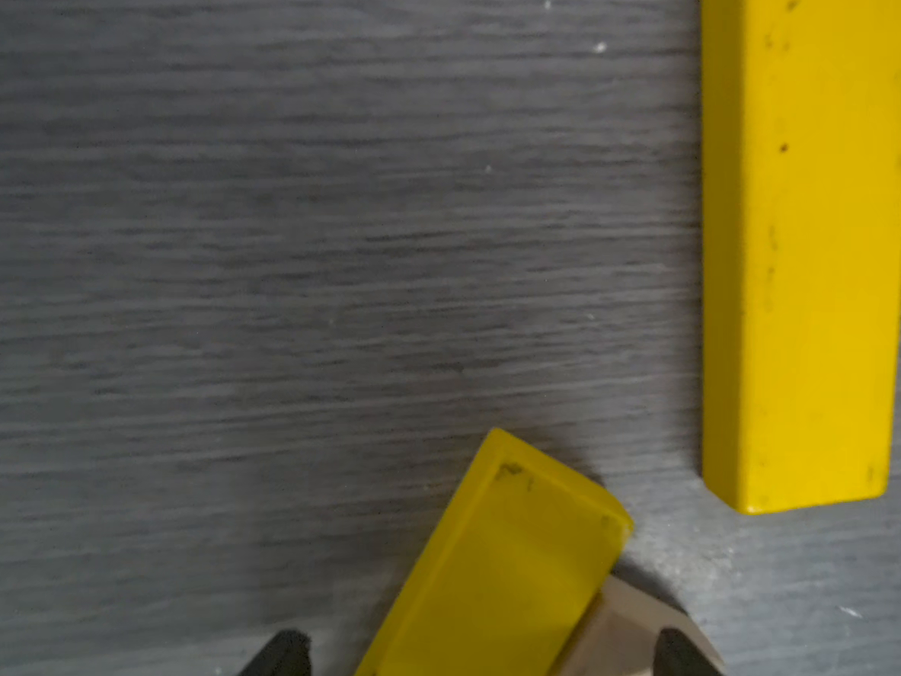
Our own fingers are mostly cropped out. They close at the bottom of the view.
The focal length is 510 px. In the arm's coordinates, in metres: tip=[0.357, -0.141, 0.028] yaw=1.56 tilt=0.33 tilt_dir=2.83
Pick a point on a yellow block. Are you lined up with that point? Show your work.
Yellow block: at (813, 5)
Going straight down, the gripper lands at: (468, 663)
Error right in the image ≈ 0.050 m
Error up in the image ≈ 0.104 m
Image right, in the arm's axes = (cos(yaw), sin(yaw)) = (cos(1.56), sin(1.56)) = (0.011, 1.000)
Image up, in the arm's axes = (-sin(yaw), cos(yaw)) = (-1.000, 0.011)
Move = error right × image right + error up × image up = 0.050 × (0.011, 1.000) + 0.104 × (-1.000, 0.011) = (-0.103, 0.051) m
Target = tip + move = (0.357, -0.141) + (-0.103, 0.051) = (0.254, -0.090) m
Length of the move = √((-0.103)² + 0.051²) = 0.115 m
Lined up (within 0.02 m)? 0.115 ≥ 0.02, so no
